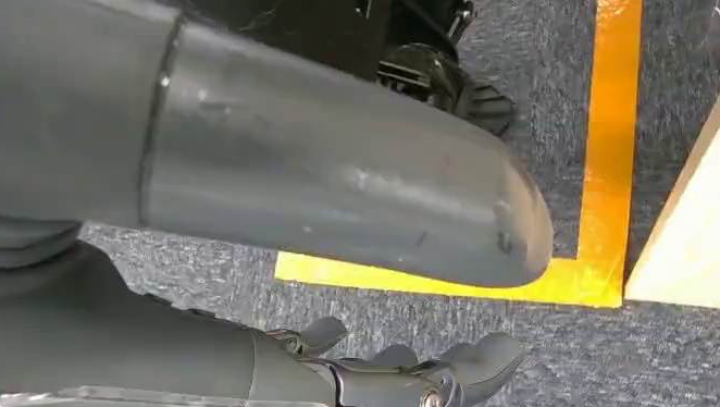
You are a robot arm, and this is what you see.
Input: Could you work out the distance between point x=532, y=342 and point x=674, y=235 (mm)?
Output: The distance is about 359 millimeters.
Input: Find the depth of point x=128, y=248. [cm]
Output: Roughly 101.1 centimeters from the viewpoint.
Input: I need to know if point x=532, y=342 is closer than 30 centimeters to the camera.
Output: Nope.
